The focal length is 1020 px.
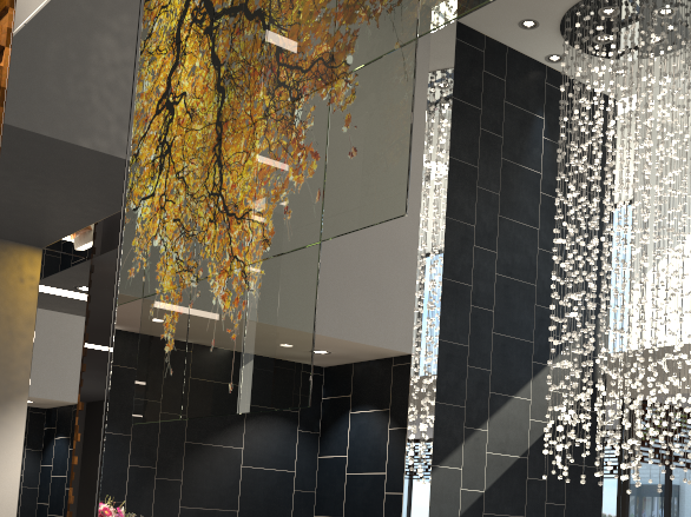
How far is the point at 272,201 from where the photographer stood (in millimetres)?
3822

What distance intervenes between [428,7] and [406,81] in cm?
23

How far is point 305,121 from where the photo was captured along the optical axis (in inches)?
147

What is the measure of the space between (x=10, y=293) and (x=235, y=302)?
1.60 meters

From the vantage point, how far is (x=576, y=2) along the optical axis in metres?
9.26

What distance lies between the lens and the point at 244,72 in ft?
13.8

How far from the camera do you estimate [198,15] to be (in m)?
4.64

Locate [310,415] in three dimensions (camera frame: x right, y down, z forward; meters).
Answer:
(-0.33, 1.48, 9.55)

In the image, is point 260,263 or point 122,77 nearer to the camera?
point 122,77

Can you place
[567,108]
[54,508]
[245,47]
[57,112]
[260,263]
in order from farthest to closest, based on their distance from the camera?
[567,108] → [245,47] → [260,263] → [57,112] → [54,508]

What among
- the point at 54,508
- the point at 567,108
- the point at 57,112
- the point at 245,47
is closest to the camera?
the point at 54,508

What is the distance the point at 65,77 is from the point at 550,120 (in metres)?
8.29

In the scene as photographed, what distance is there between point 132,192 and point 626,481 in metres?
7.00

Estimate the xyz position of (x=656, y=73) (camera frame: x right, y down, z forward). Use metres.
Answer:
(3.08, -1.81, 10.39)

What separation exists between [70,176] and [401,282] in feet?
21.1

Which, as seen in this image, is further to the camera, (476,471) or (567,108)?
(567,108)

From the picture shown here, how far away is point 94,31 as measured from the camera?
8.50 ft

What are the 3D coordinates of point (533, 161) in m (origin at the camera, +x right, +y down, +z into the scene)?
(1.83, -0.92, 10.08)

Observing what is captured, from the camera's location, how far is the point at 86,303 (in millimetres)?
2441

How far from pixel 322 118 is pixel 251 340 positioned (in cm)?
83

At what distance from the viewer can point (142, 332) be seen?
4510 millimetres

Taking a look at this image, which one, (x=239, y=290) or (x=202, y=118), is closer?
(x=239, y=290)

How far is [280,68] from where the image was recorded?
13.0ft
